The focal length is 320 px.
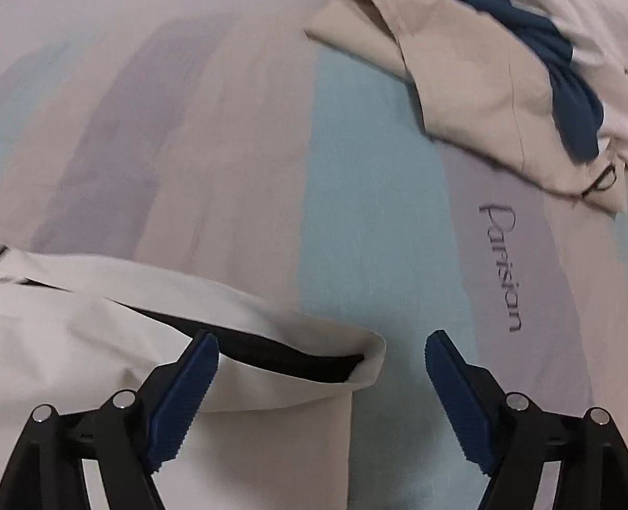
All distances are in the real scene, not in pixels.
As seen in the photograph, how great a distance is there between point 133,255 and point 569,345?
1.269 ft

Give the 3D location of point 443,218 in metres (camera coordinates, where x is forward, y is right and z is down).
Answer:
(0.272, 0.117, -0.033)

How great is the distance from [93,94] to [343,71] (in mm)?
352

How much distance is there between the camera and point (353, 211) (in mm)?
266

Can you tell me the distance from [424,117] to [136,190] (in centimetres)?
29.3

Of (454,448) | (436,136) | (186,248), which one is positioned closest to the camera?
(454,448)

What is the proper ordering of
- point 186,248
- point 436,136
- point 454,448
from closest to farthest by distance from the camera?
point 454,448 → point 186,248 → point 436,136

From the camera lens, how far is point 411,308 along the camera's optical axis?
0.230 m

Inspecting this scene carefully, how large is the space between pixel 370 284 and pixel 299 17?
43.7cm

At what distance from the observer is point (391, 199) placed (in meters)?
0.275

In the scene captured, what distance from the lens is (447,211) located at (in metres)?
0.275

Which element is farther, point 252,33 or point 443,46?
point 252,33

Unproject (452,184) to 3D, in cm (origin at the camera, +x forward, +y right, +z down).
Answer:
(28.9, 13.7, -7.0)

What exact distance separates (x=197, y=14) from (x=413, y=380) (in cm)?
62.4

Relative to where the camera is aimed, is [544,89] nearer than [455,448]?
No

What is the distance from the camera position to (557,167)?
0.277m

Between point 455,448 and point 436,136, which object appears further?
point 436,136

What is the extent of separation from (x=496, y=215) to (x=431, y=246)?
0.090 metres

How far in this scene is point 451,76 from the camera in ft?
0.913

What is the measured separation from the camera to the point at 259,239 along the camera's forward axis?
24.9 cm

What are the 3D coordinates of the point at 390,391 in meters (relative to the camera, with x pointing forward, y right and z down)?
(0.198, 0.051, 0.093)

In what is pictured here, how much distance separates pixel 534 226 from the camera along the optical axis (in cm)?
27.5

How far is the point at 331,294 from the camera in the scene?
0.233 meters
